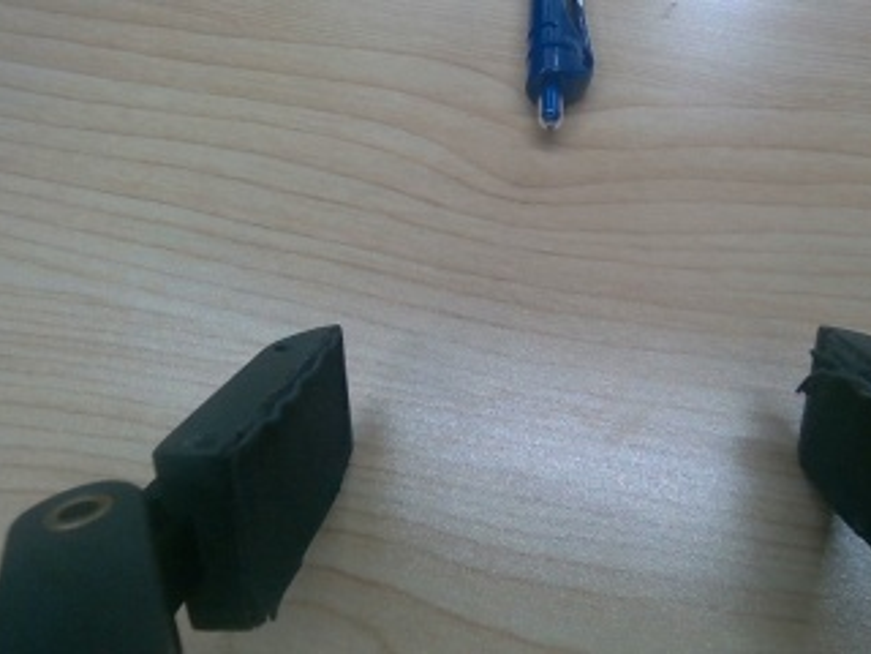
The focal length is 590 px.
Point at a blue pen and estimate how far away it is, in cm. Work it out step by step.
Location: (559, 31)
Edges: (529, 65), (592, 65)
Apparent size = 592 − 529 = 63 px
Real size ≈ 1.5 cm
Distance = focal length × real size ÷ apparent size = 590 × 1.5 ÷ 63 = 14.0 cm
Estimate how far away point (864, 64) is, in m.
0.152
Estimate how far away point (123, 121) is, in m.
0.143
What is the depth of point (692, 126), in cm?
14.1
